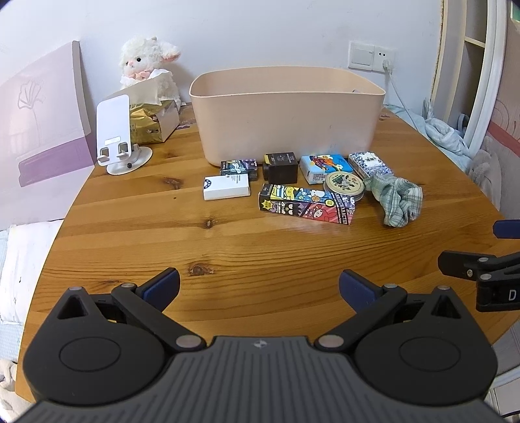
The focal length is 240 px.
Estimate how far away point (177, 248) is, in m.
0.255
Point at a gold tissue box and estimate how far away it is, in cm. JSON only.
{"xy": [153, 122], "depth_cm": 41.1}
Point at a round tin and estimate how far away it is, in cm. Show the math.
Pixel: (344, 184)
Opposite edges: (325, 177), (364, 189)
Span in the image = sqrt((364 - 325)^2 + (189 - 177)^2) = 41 px
Physical span ≈ 5.2 cm
Depth = focal length * physical span / span in the image = 240 * 5.2 / 41 = 30.4 cm
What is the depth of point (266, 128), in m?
0.308
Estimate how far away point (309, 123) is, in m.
0.308
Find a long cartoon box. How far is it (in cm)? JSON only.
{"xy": [307, 203], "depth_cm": 27.0}
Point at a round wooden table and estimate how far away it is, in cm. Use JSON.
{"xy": [260, 247], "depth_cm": 25.3}
